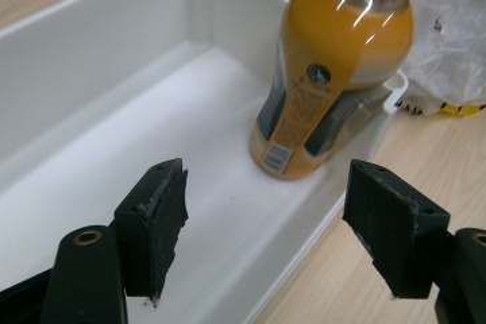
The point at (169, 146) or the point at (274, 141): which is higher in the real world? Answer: The point at (274, 141).
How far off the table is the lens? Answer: Roughly 8.1 inches.
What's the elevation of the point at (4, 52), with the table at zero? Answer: Roughly 2.8 inches.
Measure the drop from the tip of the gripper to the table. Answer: Roughly 4.1 inches.
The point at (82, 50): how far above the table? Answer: Roughly 1.9 inches.
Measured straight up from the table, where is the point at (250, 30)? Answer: Roughly 1.6 inches.
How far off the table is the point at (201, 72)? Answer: Roughly 0.0 inches.
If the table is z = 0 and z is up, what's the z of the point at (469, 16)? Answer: Roughly 3.0 inches.
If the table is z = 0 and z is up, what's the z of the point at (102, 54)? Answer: Roughly 1.4 inches.
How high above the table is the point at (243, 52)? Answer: Roughly 0.7 inches.
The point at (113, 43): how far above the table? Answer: Roughly 1.6 inches.
